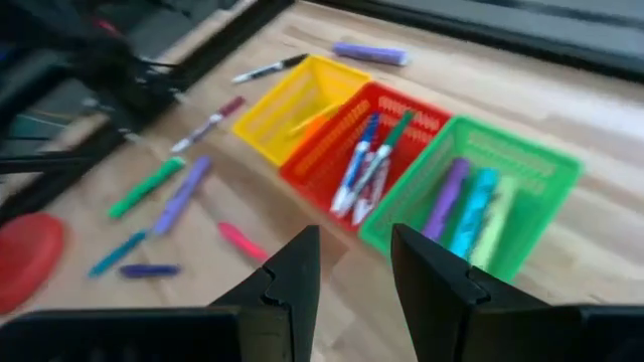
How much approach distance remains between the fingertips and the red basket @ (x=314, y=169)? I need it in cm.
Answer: 25.5 cm.
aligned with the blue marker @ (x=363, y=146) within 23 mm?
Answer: Nope.
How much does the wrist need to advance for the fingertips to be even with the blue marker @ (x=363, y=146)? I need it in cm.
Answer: 25.9 cm.
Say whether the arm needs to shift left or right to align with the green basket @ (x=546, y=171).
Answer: Right.
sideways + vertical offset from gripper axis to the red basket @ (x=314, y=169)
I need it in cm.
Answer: 2.6 cm left, 6.2 cm down.
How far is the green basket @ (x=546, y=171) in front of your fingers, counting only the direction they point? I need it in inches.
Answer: 6.4 in.
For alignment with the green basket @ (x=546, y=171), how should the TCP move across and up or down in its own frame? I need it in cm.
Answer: 17.5 cm right, 3.3 cm down.
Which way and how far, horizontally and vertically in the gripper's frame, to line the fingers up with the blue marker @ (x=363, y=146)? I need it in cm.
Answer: 2.9 cm right, 3.7 cm down.
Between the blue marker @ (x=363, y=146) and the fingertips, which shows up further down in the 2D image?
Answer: The fingertips.
